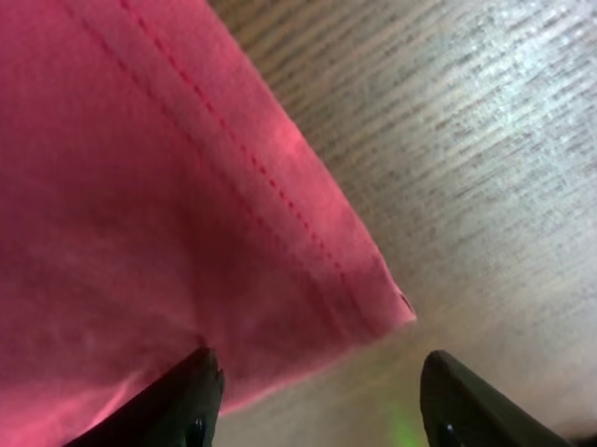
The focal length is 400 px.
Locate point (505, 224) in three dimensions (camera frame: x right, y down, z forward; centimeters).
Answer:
(4.8, 0.0, 9.1)

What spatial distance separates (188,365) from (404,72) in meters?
0.07

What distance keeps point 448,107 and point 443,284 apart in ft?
0.15

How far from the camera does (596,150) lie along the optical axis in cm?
8.2

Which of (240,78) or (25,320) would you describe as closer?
(240,78)

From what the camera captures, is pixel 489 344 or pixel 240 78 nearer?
pixel 240 78

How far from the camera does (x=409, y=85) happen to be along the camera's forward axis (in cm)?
6.8

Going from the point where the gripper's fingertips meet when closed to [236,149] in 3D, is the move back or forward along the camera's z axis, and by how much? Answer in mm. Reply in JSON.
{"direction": "back", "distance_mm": 26}

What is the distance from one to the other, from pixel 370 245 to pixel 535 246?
0.04 meters

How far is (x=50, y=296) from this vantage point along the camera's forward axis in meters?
0.08

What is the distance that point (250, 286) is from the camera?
0.09m

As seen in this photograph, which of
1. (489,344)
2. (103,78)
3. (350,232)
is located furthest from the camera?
(489,344)

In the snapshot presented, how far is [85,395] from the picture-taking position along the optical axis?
0.10 metres

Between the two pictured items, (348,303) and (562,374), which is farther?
(562,374)

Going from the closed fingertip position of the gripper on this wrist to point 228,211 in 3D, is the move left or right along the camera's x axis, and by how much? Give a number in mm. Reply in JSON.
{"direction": "left", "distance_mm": 18}

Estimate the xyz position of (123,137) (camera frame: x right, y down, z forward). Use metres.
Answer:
(-0.027, -0.014, 0.065)

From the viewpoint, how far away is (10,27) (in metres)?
0.06

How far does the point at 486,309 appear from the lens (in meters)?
0.11

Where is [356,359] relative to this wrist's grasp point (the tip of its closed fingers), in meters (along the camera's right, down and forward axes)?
(0.012, 0.004, 0.018)

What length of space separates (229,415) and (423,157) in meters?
0.09

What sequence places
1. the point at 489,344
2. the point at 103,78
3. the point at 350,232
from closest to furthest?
the point at 103,78 → the point at 350,232 → the point at 489,344

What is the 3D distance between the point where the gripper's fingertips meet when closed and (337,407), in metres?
0.04

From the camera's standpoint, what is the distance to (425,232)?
89 millimetres

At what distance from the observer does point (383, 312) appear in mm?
94

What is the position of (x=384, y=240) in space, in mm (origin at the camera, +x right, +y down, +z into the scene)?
(19, 4, 88)

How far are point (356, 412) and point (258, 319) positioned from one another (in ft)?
0.20
